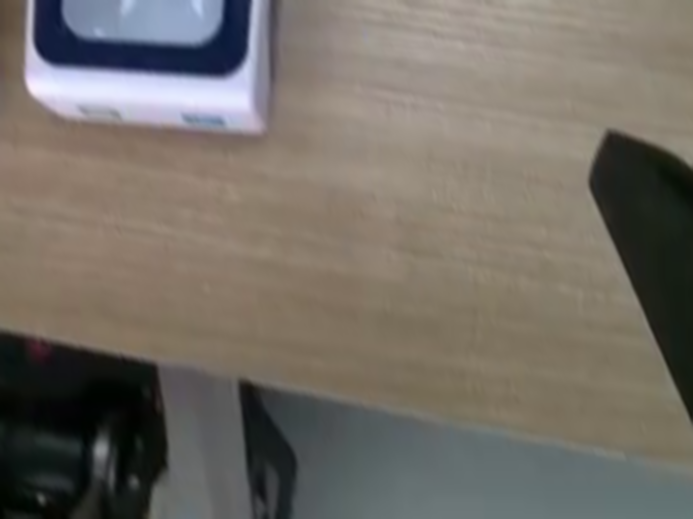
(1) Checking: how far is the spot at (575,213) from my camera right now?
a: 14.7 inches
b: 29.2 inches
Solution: a
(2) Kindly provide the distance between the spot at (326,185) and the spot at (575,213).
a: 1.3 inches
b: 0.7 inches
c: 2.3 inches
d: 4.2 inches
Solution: d
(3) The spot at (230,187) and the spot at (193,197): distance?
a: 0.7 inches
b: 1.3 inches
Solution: a
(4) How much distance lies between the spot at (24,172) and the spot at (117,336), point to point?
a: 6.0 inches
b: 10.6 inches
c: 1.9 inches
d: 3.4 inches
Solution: d
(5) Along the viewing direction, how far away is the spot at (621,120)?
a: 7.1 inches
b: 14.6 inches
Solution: b
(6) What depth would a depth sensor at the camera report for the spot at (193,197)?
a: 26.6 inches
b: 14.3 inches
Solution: b
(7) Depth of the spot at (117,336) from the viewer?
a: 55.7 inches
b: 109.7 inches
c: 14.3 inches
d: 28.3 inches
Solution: c
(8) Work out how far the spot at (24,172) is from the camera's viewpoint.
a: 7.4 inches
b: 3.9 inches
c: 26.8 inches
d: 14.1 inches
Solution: d
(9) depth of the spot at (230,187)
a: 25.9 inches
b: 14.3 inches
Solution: b
